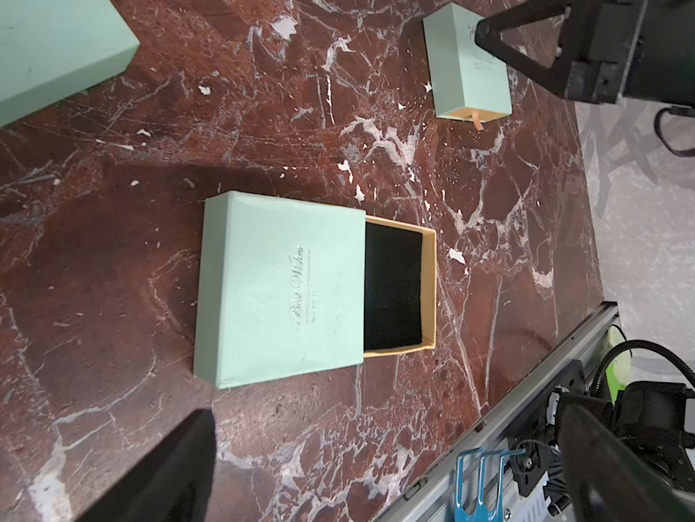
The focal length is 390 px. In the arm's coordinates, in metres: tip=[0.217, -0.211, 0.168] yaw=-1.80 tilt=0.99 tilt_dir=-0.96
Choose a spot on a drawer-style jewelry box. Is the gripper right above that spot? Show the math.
Drawer-style jewelry box: pixel (281, 289)
Where the gripper would land: (171, 358)
Gap right in the image: about 0.042 m
Gap up in the image: about 0.033 m
Image right, in the arm's axes = (cos(yaw), sin(yaw)) = (cos(-1.80), sin(-1.80)) = (-0.227, -0.974)
Image up, in the arm's axes = (-sin(yaw), cos(yaw)) = (0.974, -0.227)
Move = gap right * image right + gap up * image up = 0.042 * (-0.227, -0.974) + 0.033 * (0.974, -0.227) = (0.023, -0.048) m
Target = tip + move = (0.217, -0.211) + (0.023, -0.048) = (0.240, -0.259) m
Distance to move = sqrt(0.023^2 + (-0.048)^2) = 0.053 m
Lined up (within 0.02 m)? 0.053 >= 0.02, so no
